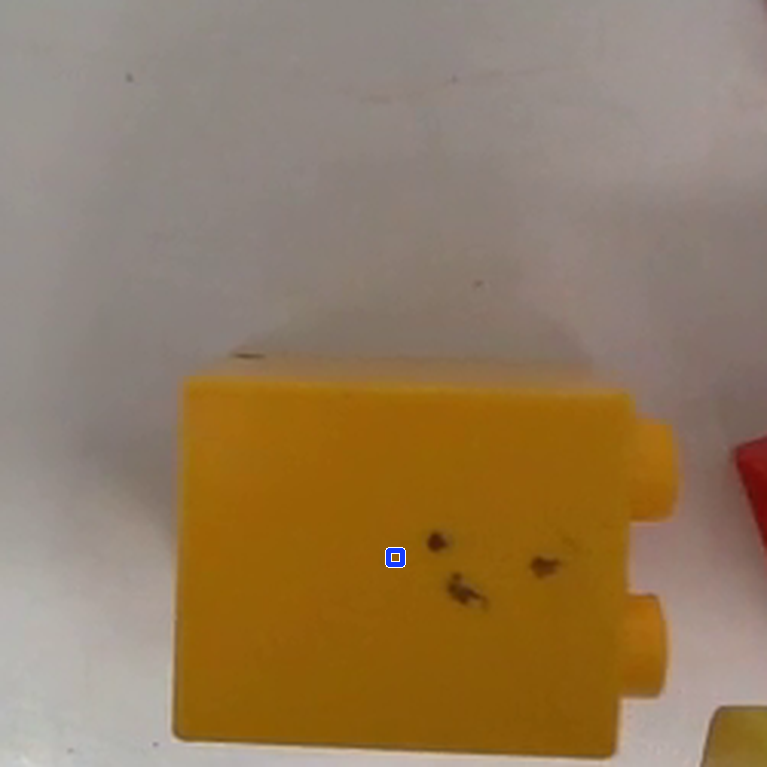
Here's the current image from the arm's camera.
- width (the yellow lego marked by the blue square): 0.038 m
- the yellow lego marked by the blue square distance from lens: 0.100 m
